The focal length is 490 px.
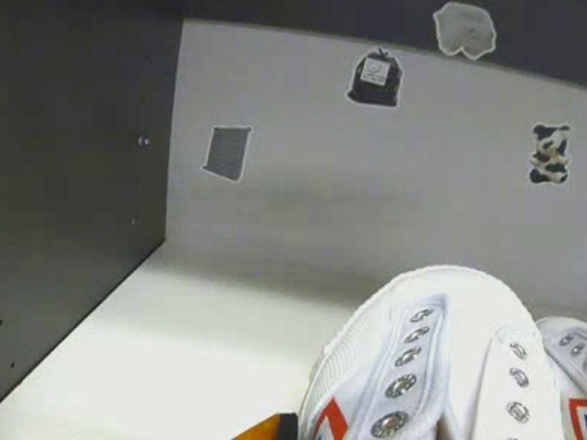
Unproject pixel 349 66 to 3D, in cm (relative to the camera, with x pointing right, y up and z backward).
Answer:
(3.8, 11.8, -30.9)

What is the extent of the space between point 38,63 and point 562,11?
33.1 cm

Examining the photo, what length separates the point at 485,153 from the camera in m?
0.328

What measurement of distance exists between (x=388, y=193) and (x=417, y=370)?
0.780ft

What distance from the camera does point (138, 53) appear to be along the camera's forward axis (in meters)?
0.255

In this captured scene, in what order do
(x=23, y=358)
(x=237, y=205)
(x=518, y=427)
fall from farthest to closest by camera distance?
1. (x=237, y=205)
2. (x=23, y=358)
3. (x=518, y=427)

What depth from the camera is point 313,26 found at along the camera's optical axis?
297 mm

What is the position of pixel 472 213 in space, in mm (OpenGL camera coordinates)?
(138, 5, -351)

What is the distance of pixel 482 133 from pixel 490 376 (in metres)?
0.245

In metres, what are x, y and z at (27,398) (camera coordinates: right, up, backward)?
(-0.136, -0.105, -0.202)

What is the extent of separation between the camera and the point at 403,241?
0.369 m

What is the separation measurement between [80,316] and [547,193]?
0.345 m

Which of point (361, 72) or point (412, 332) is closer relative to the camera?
point (412, 332)

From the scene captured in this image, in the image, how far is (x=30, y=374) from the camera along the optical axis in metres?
0.218

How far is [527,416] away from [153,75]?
11.20 inches

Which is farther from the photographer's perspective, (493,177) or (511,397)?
(493,177)

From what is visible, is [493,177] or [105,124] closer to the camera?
[105,124]

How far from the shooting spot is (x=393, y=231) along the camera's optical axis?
14.42 inches

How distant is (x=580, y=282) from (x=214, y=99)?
34.8cm

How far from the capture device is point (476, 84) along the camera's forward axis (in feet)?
1.000

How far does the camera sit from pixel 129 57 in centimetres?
24.7

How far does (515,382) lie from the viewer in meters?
0.124

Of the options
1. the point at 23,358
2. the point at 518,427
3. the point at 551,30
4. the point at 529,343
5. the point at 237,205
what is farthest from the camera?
the point at 237,205
